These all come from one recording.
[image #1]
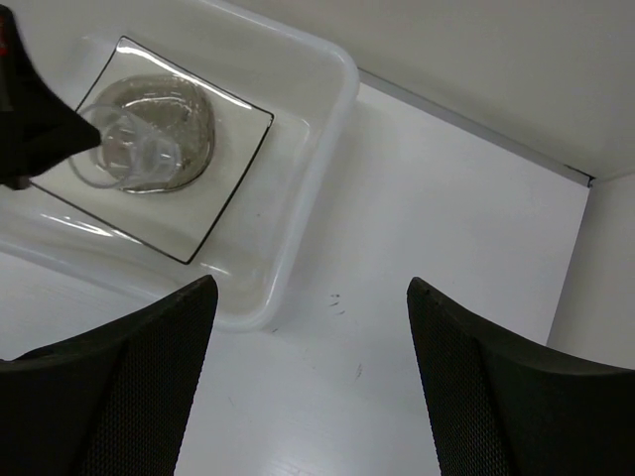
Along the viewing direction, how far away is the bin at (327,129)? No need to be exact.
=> approx. 39 cm
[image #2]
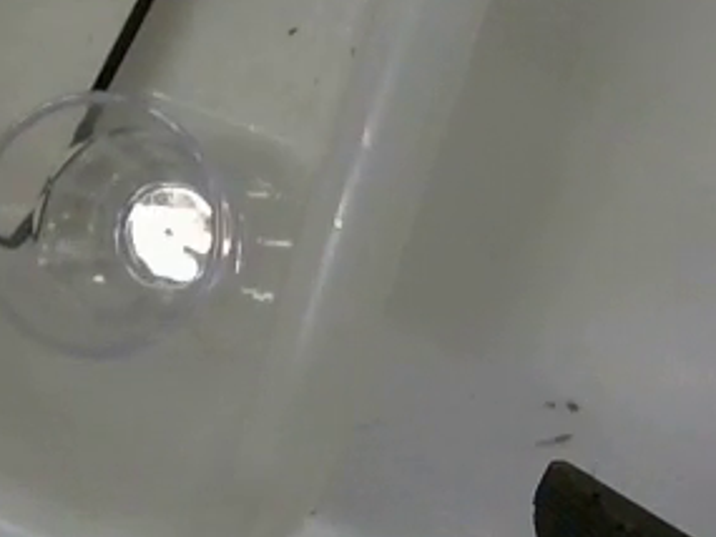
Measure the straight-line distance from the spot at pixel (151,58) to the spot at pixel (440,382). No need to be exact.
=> approx. 13 cm
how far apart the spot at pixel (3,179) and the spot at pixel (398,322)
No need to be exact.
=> approx. 13 cm
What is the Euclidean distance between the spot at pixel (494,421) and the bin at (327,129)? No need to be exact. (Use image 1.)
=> approx. 35 cm
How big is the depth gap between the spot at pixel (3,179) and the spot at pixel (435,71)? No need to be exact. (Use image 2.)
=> approx. 13 cm
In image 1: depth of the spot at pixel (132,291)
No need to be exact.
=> approx. 46 cm
